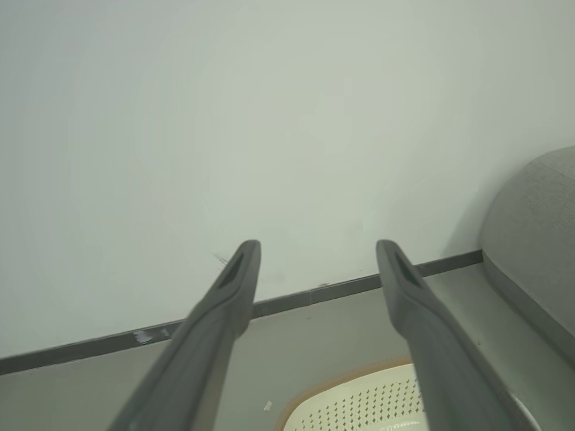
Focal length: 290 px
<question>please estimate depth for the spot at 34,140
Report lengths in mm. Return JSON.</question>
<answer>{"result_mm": 404}</answer>
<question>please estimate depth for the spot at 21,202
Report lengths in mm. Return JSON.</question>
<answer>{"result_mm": 448}</answer>
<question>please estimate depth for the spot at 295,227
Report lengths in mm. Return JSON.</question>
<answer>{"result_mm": 546}</answer>
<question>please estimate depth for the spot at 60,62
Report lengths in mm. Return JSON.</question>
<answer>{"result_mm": 358}</answer>
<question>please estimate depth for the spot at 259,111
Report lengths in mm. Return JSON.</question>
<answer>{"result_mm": 420}</answer>
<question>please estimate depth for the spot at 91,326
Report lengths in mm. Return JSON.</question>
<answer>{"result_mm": 606}</answer>
